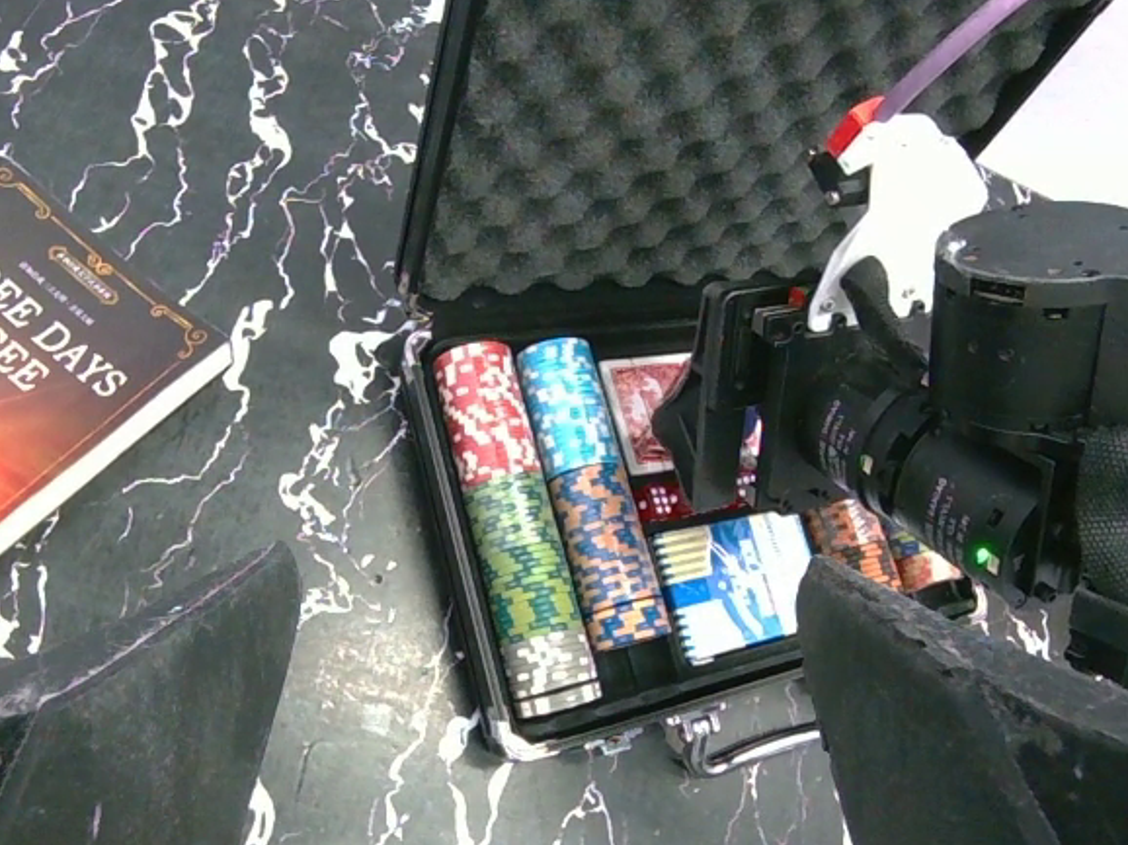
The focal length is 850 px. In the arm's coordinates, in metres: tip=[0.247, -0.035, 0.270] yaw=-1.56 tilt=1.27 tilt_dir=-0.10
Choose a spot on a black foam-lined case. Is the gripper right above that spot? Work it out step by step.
Black foam-lined case: pixel (629, 110)
Spot straight below the gripper: (345, 709)
Error right in the picture ~ 0.076 m
Error up in the picture ~ 0.233 m
Picture right, in the arm's axes = (cos(yaw), sin(yaw)) = (cos(-1.56), sin(-1.56)) = (0.011, -1.000)
Picture up, in the arm's axes = (-sin(yaw), cos(yaw)) = (1.000, 0.011)
Move = error right * picture right + error up * picture up = 0.076 * (0.011, -1.000) + 0.233 * (1.000, 0.011) = (0.234, -0.073) m
New position = tip + move = (0.247, -0.035) + (0.234, -0.073) = (0.481, -0.108) m
Length of the move = sqrt(0.234**2 + (-0.073)**2) = 0.245 m
Lined up (within 0.02 m)? 0.245 >= 0.02, so no
